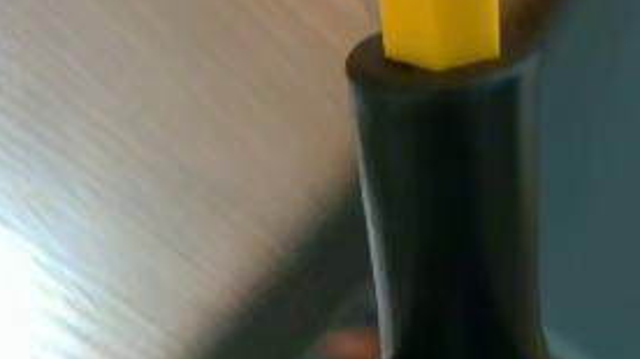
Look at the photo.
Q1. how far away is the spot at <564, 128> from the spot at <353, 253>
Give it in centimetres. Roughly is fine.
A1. 10 centimetres

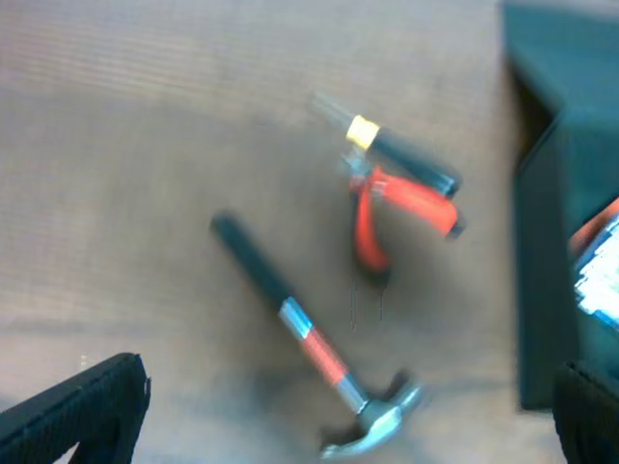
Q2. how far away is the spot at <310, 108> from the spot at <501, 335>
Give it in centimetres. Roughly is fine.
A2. 23 centimetres

